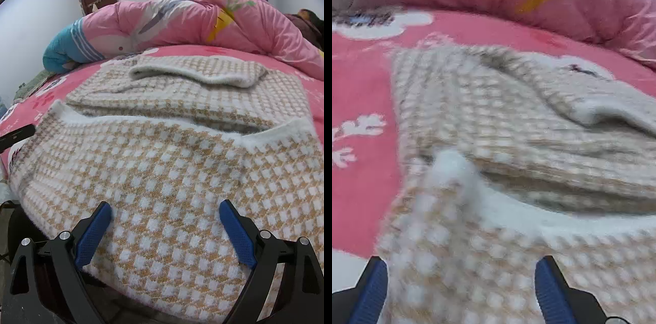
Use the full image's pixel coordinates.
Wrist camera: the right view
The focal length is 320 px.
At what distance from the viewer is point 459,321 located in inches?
4.90

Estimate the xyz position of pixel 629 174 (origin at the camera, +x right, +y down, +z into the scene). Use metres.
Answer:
(0.103, 0.008, 0.226)

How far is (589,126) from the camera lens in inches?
10.56

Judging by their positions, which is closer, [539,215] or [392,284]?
[392,284]

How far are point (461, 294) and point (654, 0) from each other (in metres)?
0.821

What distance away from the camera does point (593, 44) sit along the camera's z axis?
0.717 m

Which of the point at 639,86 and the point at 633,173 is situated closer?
the point at 633,173

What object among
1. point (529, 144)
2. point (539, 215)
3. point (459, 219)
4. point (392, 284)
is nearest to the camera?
point (392, 284)

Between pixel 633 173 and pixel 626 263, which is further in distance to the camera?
pixel 633 173

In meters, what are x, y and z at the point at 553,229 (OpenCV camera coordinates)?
(0.035, 0.038, 0.175)

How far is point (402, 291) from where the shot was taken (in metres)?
0.118

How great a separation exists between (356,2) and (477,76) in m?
0.464

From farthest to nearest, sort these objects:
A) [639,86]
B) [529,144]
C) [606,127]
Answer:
[639,86]
[606,127]
[529,144]

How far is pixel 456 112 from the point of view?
220 mm

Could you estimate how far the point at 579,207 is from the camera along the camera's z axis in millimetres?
212

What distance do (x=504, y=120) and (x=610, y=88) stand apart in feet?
0.531

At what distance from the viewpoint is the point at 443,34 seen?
18.55 inches

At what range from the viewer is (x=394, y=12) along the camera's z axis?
1.764ft

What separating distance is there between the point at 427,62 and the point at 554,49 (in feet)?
1.116

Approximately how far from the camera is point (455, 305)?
12.8 centimetres

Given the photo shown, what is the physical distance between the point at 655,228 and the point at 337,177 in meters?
0.216

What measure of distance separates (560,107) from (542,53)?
27.2 centimetres

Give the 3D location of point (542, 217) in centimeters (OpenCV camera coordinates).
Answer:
(2.8, 3.2, 18.0)
